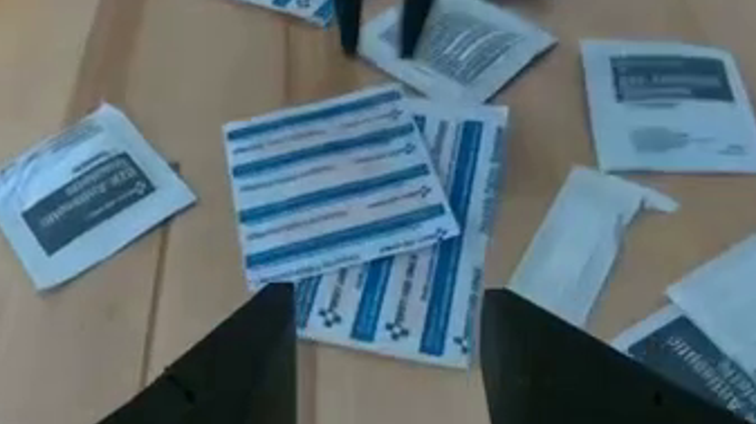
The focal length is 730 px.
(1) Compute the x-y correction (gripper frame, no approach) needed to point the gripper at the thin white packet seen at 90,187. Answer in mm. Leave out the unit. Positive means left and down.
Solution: [84, 20]
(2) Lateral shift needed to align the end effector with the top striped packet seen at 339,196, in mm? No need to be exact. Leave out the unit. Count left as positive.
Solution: 7
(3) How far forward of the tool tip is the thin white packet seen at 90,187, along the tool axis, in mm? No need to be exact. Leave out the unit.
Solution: 113
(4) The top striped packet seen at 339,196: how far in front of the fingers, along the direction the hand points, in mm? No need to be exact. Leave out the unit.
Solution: 104
